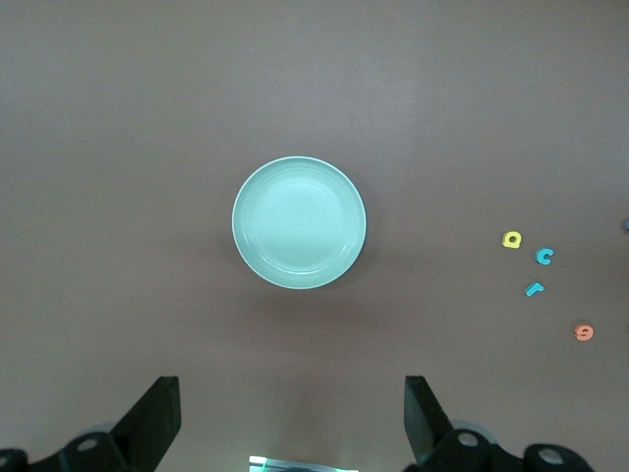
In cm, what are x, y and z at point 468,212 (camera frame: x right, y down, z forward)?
(22.7, -4.1, 57.2)

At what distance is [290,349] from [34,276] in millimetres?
440

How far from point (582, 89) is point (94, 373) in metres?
0.888

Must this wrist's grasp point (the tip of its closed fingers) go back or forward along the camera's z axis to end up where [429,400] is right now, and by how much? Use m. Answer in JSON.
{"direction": "back", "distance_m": 0.037}

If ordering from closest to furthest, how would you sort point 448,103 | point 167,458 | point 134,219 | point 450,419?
point 448,103, point 134,219, point 450,419, point 167,458

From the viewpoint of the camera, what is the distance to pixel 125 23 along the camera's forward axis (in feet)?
1.762

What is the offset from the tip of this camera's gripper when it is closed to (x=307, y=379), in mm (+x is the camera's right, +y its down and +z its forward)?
(-7, 172, 478)

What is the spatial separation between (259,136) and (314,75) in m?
0.117

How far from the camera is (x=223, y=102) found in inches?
21.83

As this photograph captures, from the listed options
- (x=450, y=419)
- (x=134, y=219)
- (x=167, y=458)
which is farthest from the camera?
(x=167, y=458)

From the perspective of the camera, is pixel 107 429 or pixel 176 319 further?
pixel 107 429

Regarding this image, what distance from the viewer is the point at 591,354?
24.09 inches

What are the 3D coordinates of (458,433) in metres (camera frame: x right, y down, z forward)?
(0.040, 0.055, 0.108)

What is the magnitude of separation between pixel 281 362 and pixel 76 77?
1.771 ft

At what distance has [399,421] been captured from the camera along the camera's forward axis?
0.652 meters

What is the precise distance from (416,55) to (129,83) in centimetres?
41.6

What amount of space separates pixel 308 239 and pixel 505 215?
30.0 cm

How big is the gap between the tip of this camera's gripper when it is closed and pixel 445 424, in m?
0.070

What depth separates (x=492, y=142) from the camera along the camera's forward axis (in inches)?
21.64

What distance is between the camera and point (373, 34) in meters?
0.527

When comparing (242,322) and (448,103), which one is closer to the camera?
(448,103)

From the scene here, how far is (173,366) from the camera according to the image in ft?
2.127

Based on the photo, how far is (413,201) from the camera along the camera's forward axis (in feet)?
1.879

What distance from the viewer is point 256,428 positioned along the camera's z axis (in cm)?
66.7

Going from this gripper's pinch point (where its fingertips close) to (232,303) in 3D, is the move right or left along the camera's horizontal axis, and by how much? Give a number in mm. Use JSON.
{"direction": "left", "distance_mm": 128}

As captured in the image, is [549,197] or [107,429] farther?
[107,429]

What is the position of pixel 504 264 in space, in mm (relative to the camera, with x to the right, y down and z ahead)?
(289, 37, 586)
